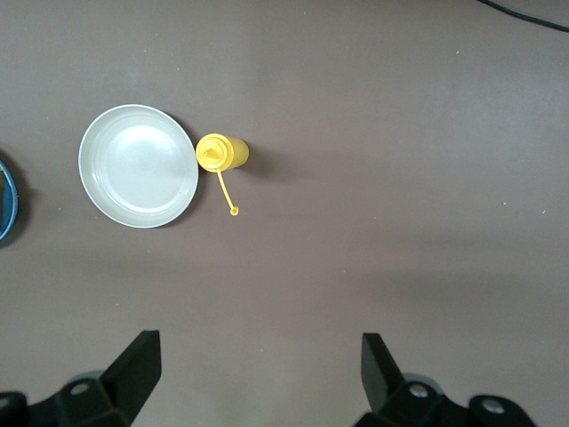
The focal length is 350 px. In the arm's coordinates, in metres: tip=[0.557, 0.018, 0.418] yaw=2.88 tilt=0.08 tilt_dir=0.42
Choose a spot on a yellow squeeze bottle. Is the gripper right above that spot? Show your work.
Yellow squeeze bottle: pixel (220, 153)
Spot straight below the gripper: (293, 209)
Offset right in the picture ≈ -0.083 m
Offset up in the picture ≈ 0.091 m
Picture right, in the arm's axes = (cos(yaw), sin(yaw)) = (cos(2.88), sin(2.88)) = (-0.966, 0.259)
Picture up, in the arm's axes = (-sin(yaw), cos(yaw)) = (-0.259, -0.966)
Move = offset right × picture right + offset up × picture up = -0.083 × (-0.966, 0.259) + 0.091 × (-0.259, -0.966) = (0.057, -0.109) m
Target = tip + move = (0.557, 0.018) + (0.057, -0.109) = (0.614, -0.091) m
Length of the move = √(0.057² + (-0.109)²) = 0.123 m
Lined up (within 0.02 m)? 0.123 ≥ 0.02, so no
